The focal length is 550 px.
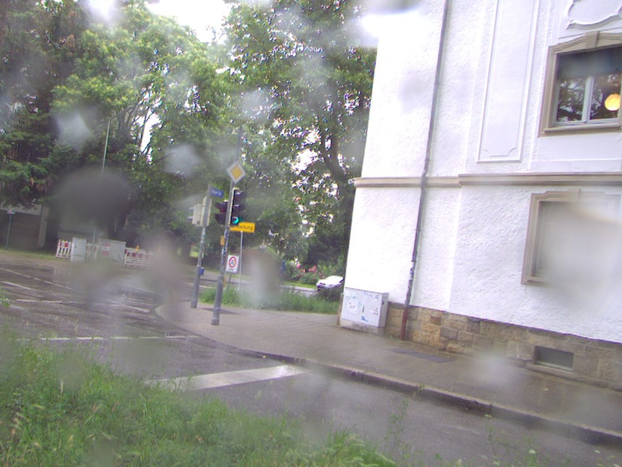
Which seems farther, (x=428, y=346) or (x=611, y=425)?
(x=428, y=346)

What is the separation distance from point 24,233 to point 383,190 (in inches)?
1575

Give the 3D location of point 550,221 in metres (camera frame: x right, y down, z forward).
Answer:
(4.97, -0.23, 12.67)

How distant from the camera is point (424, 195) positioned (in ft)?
46.1

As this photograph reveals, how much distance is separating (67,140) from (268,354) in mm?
26603

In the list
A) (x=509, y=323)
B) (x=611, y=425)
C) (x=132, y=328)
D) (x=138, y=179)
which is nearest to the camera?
(x=611, y=425)

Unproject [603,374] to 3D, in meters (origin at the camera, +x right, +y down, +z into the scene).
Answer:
(5.31, 2.53, 11.14)

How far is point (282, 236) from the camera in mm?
71131

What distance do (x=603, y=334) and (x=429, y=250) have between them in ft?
13.0

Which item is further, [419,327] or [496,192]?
[419,327]

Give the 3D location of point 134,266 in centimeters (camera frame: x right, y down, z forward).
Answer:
(-1092, 195, 3302)

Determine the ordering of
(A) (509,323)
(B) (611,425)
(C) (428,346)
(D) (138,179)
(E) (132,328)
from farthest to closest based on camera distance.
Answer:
(D) (138,179) → (C) (428,346) → (A) (509,323) → (E) (132,328) → (B) (611,425)

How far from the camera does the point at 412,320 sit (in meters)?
13.9

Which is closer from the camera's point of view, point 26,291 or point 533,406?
point 533,406

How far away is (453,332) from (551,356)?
6.35 feet

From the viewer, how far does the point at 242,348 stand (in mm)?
10490

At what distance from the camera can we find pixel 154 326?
36.9 ft

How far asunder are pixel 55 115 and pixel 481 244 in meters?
27.2

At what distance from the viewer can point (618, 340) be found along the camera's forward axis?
11175 millimetres

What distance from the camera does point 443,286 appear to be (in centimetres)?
1360

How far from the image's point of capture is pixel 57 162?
30214 millimetres

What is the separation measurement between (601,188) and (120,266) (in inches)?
1059

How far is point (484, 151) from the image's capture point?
1312 centimetres
